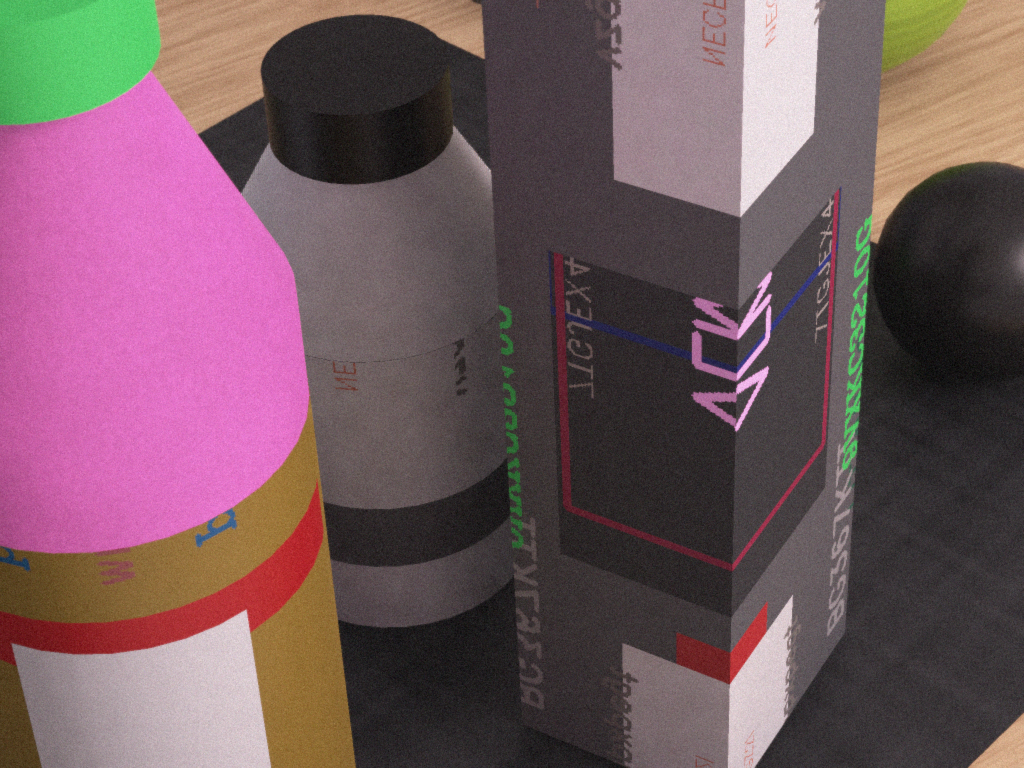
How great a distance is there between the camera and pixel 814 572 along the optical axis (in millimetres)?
399

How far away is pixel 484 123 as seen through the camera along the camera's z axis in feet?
1.826

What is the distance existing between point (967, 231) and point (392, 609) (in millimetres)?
128

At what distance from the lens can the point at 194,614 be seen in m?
0.313

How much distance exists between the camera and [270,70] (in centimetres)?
38.5

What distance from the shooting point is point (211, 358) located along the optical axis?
0.971 ft

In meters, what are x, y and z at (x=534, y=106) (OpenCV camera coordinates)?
(0.003, -0.038, 0.328)

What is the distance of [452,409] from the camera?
1.327 feet

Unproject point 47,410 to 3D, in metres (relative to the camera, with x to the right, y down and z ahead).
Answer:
(-0.056, 0.003, 0.290)

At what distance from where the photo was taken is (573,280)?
34.4 centimetres

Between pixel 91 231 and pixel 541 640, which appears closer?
pixel 91 231

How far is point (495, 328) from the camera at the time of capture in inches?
15.88

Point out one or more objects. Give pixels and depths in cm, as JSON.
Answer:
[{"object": "bottle", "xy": [391, 314], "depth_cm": 38.8}]

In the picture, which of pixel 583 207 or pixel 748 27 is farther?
pixel 583 207

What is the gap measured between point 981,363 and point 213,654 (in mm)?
193

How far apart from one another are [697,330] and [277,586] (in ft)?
0.223

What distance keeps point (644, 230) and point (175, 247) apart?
7.1 centimetres

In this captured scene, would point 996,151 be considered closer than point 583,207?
No
